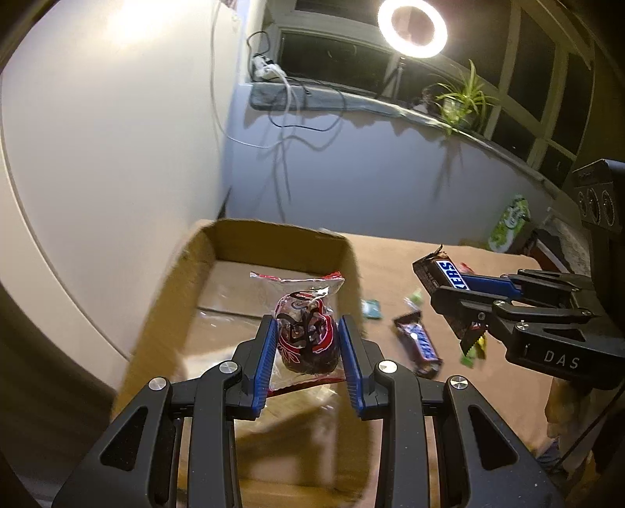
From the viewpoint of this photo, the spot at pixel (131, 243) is 19.7 cm away.
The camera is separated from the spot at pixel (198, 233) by 23.6 cm.
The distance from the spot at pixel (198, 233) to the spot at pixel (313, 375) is 19.5 cm.
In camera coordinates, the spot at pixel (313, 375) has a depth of 10.6 cm.
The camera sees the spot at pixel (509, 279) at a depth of 12.6 cm.
